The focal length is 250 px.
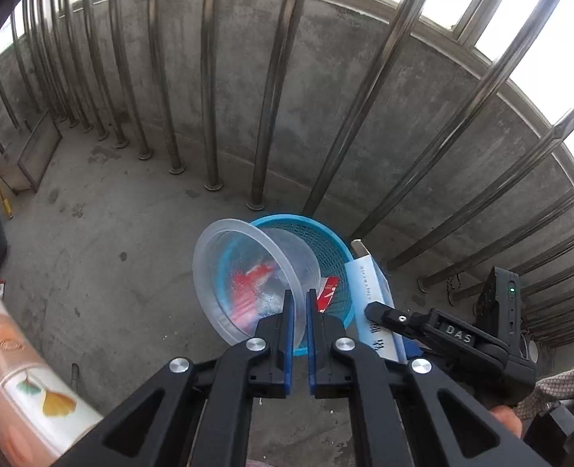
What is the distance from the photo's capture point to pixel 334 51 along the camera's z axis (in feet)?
1.260

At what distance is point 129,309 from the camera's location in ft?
1.727

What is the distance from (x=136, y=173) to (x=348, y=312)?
76.0 cm

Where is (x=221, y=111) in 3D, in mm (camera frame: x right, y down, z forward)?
(-190, -348, 629)

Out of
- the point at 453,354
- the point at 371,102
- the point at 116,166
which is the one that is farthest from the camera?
the point at 116,166

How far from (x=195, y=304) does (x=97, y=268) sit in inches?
12.97

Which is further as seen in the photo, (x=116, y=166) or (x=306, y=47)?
(x=116, y=166)

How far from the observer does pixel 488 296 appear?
0.160 metres

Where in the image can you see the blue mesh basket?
(336, 255)

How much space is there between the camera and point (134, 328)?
50.8 cm

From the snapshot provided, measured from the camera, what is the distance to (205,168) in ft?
2.454

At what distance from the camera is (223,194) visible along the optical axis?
71.8 centimetres

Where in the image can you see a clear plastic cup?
[244, 279]

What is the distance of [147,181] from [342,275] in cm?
65.3

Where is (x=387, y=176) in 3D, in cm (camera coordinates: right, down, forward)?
(26.3, -15.2, 59.8)

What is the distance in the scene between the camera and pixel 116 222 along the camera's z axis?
0.616 metres

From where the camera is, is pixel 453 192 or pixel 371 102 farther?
pixel 453 192

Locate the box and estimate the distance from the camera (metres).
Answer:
(370, 287), 0.224 metres

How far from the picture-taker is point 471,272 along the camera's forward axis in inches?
29.08

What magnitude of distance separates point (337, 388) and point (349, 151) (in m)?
0.600
